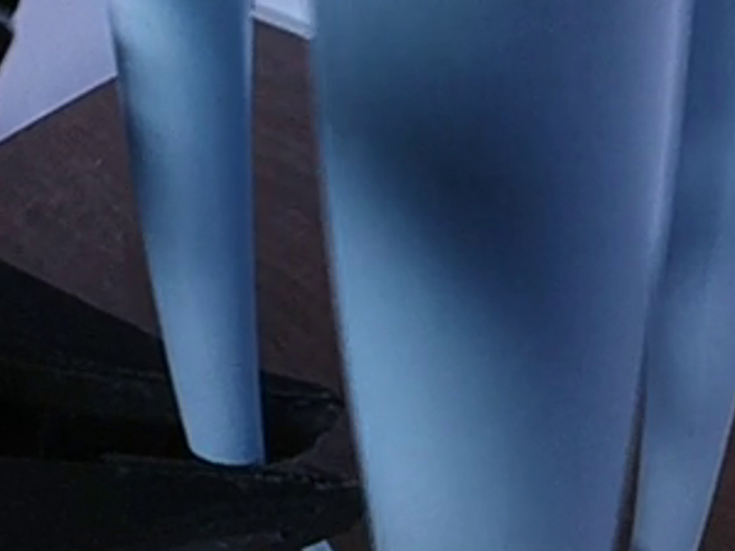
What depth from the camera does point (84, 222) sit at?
0.504m

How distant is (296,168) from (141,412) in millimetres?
394

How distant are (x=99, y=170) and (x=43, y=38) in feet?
0.593

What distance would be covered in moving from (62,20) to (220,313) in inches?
24.26

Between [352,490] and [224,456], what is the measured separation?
2.7 centimetres

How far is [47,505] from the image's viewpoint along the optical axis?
0.361 feet

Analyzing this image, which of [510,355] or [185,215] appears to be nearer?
[510,355]

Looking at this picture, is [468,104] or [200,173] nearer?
[468,104]

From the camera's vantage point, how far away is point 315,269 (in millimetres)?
453

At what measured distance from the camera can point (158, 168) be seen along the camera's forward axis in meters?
0.099

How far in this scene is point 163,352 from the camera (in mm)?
139

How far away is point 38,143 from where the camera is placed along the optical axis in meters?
0.576

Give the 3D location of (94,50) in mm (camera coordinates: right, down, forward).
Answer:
(-239, -189, 678)

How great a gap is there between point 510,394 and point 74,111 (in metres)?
0.624

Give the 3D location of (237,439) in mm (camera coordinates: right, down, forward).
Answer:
(-21, 26, 131)

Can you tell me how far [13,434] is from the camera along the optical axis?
0.131m

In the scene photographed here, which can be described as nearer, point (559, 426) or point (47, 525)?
point (559, 426)

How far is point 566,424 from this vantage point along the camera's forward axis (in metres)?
0.042

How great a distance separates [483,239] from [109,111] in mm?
607

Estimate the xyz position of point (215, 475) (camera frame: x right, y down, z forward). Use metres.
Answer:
(-0.025, 0.032, 0.130)

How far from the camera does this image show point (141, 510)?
4.66 inches
